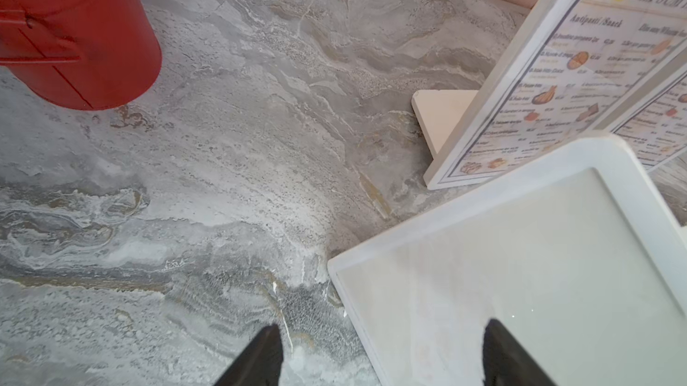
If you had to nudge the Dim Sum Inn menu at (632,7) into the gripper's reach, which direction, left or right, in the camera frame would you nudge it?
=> Left.
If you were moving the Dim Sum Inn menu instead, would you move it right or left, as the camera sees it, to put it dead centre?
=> Left.
